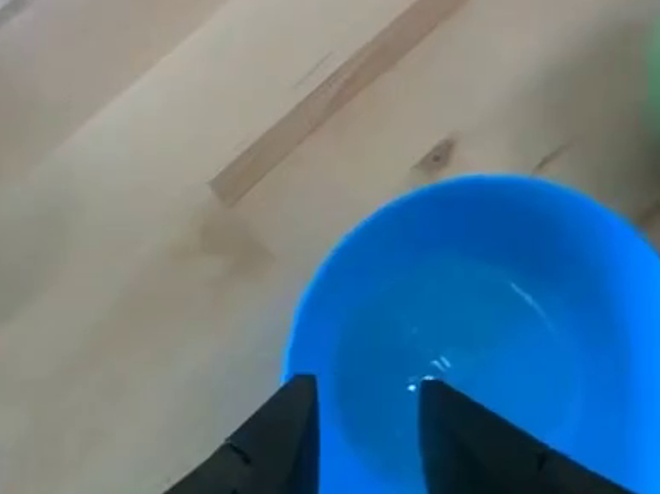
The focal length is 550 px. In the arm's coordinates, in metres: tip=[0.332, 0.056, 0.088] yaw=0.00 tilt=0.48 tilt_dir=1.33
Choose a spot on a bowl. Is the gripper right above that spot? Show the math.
Bowl: at (544, 334)
Spot straight below the gripper: (328, 387)
Gap right in the image: about 0.076 m
Gap up in the image: about 0.017 m
Image right, in the arm's axes = (cos(yaw), sin(yaw)) = (cos(0.00), sin(0.00)) = (1.000, 0.000)
Image up, in the arm's axes = (-sin(yaw), cos(yaw)) = (0.000, 1.000)
Move = gap right * image right + gap up * image up = 0.076 * (1.000, 0.000) + 0.017 * (0.000, 1.000) = (0.076, 0.017) m
Target = tip + move = (0.332, 0.056) + (0.076, 0.017) = (0.408, 0.073) m
Length of the move = sqrt(0.076^2 + 0.017^2) = 0.078 m
Lined up (within 0.02 m)? 0.078 >= 0.02, so no
